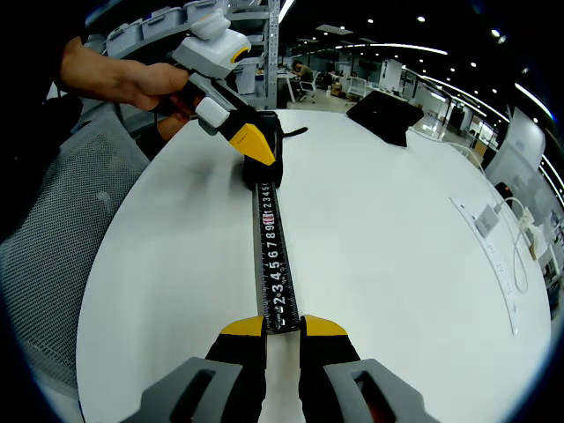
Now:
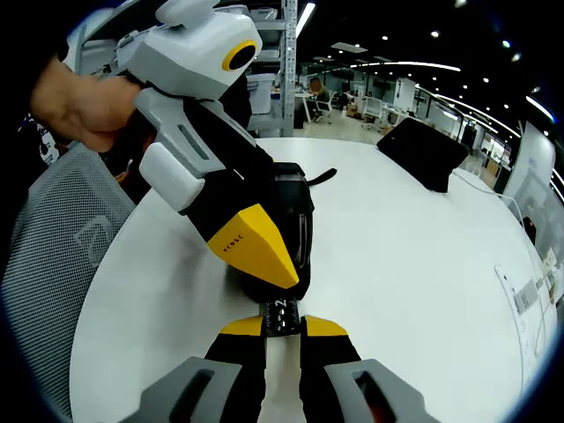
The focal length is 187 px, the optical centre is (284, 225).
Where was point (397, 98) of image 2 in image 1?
[383, 78]
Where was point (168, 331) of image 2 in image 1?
[187, 216]
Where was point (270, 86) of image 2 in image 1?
[255, 69]
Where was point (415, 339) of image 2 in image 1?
[365, 218]
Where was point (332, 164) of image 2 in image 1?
[304, 125]
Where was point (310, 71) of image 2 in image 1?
[294, 53]
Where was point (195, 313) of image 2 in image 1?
[207, 203]
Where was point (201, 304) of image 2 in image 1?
[211, 198]
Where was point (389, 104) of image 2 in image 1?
[375, 84]
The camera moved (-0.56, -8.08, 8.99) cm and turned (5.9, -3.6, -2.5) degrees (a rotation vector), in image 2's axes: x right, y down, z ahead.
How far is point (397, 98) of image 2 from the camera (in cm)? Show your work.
Same point in image 1: (383, 78)
Lens distortion: too large to triangulate
Estimated depth: about 375.4 cm
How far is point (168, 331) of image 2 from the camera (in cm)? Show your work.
Same point in image 1: (187, 216)
Lens distortion: too large to triangulate
Estimated depth: about 11.2 cm
